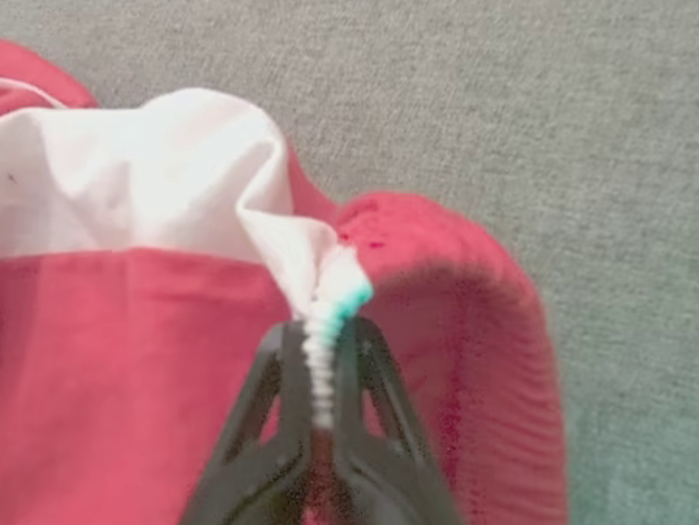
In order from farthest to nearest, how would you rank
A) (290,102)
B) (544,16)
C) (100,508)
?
(290,102), (544,16), (100,508)

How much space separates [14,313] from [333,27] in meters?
0.113

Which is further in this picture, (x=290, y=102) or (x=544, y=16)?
(x=290, y=102)

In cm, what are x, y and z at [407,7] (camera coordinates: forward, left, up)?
(20.1, -1.5, 6.6)

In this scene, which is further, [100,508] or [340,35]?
[340,35]

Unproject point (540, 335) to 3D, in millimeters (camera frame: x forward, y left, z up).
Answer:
(106, -26, -10)

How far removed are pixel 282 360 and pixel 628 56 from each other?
0.117 metres

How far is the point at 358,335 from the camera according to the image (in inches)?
3.70

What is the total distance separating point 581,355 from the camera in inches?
5.73

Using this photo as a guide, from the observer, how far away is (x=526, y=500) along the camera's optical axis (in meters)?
0.113

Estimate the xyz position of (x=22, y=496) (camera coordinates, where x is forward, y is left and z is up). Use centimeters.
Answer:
(14.7, 6.5, -4.6)

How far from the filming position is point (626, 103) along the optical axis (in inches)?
6.47

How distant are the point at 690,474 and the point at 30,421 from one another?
122 mm

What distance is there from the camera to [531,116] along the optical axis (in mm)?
172

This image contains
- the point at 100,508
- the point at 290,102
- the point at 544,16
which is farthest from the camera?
the point at 290,102

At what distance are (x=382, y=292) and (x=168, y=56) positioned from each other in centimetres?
16.1

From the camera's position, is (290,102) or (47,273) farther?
(290,102)

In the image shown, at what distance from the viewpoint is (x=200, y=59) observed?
226 millimetres

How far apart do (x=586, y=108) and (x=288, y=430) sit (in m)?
0.116

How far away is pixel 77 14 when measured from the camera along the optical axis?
264 mm

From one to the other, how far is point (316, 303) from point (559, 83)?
0.333 ft

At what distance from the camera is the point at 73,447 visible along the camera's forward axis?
0.471 feet

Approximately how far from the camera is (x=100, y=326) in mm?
144
